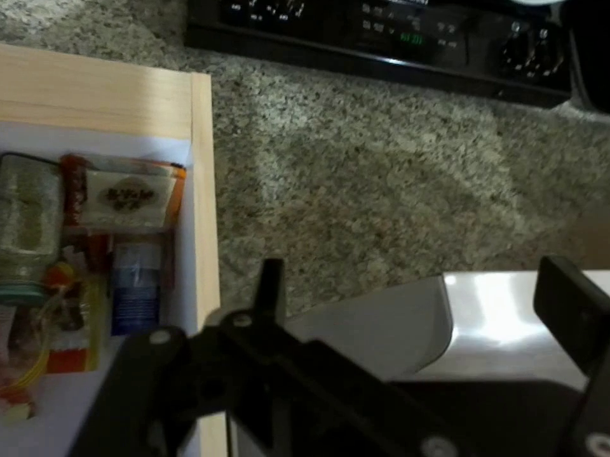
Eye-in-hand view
In the depth comparison of pixel <122, 320> and pixel <262, 44>, the closer one is pixel <122, 320>.
Pixel <578, 235> sits 91 cm from the camera.
From where the picture was taken, pixel <577, 151> is about 100 cm away.
The distance between the camera and pixel <258, 188> comes out to 71 cm.
The distance between the camera and pixel <471, 43> comes out to 85 cm.
The photo places pixel <546, 392> at a depth of 9 cm.
Between pixel <258, 188> and pixel <577, 151>, the distance is 74 cm.
The actual distance between pixel <546, 392> and pixel <578, 235> is close to 96 cm.
